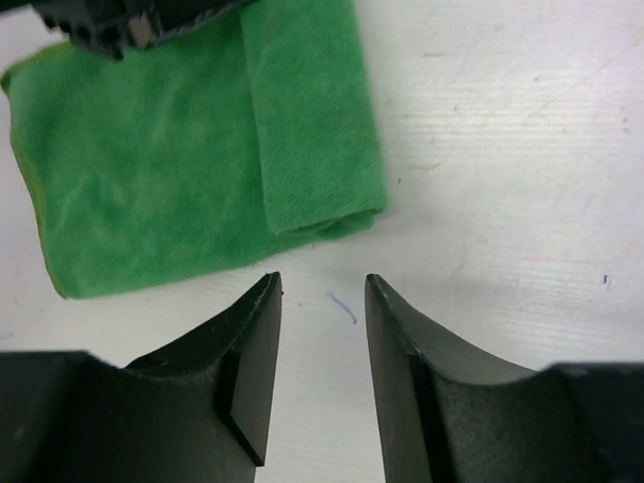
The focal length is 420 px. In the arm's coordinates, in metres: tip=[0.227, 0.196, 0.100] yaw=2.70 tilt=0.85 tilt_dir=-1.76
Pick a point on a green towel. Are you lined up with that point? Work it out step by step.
Green towel: pixel (214, 151)
Spot straight below the gripper: (368, 255)
Error right in the image ≈ -0.083 m
Error up in the image ≈ 0.058 m
Image right, in the arm's axes = (cos(yaw), sin(yaw)) = (cos(2.70), sin(2.70)) = (-0.904, 0.427)
Image up, in the arm's axes = (-sin(yaw), cos(yaw)) = (-0.427, -0.904)
Move = error right * image right + error up * image up = -0.083 * (-0.904, 0.427) + 0.058 * (-0.427, -0.904) = (0.050, -0.088) m
Target = tip + move = (0.227, 0.196) + (0.050, -0.088) = (0.277, 0.108) m
Length of the move = sqrt(0.050^2 + (-0.088)^2) = 0.101 m
Lined up (within 0.02 m)? 0.101 >= 0.02, so no
